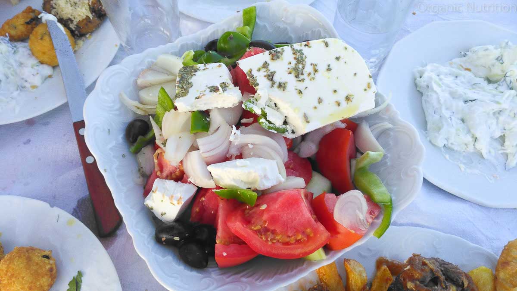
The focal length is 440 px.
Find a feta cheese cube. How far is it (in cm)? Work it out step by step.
Location: (309, 85)
Edges: (251, 85), (372, 82)
Apparent span = sqrt((372 - 251)^2 + (85 - 82)^2) = 121 px
Real span: about 9.5 cm
Distance from the camera = focal length * real span / apparent span = 440 * 9.5 / 121 = 34.5 cm
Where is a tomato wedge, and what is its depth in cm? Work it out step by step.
Location: (280, 224)
Edges: (226, 219), (328, 232)
Apparent span = sqrt((328 - 226)^2 + (232 - 219)^2) = 103 px
Real span: about 7.4 cm
Distance from the camera = focal length * real span / apparent span = 440 * 7.4 / 103 = 31.6 cm
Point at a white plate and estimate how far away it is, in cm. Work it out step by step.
Location: (409, 246)
Edges: (281, 288), (496, 255)
Apparent span = sqrt((496 - 281)^2 + (288 - 255)^2) = 218 px
Real span: about 20.0 cm
Distance from the camera = focal length * real span / apparent span = 440 * 20.0 / 218 = 40.4 cm
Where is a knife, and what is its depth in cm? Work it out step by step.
Location: (88, 160)
Edges: (55, 22), (109, 233)
Apparent span = sqrt((109 - 55)^2 + (233 - 22)^2) = 218 px
Real span: about 20.0 cm
Distance from the camera = focal length * real span / apparent span = 440 * 20.0 / 218 = 40.4 cm
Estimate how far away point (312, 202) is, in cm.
33.2
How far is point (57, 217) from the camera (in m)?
0.389
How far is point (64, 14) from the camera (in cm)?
47.7
